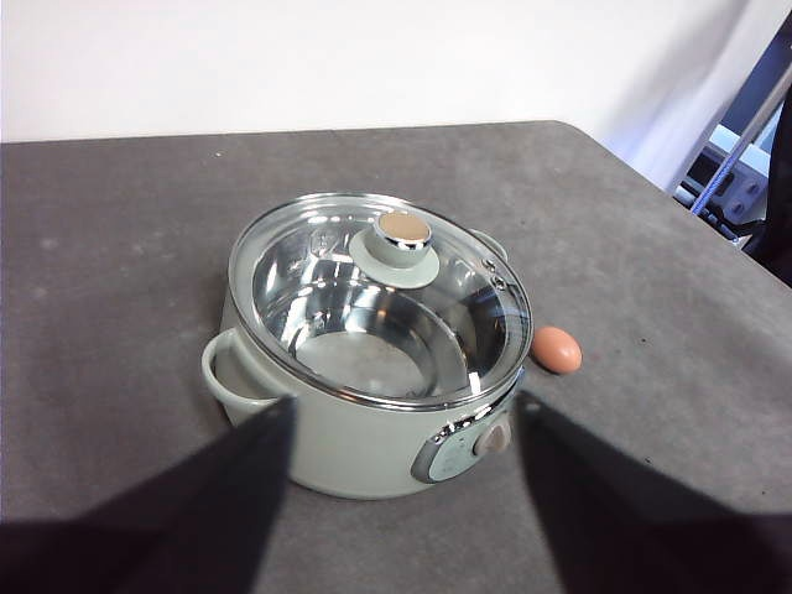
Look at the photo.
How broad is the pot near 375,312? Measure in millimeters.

216

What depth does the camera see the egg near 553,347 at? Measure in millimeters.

595

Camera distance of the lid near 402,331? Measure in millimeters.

539

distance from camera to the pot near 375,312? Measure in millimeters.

538

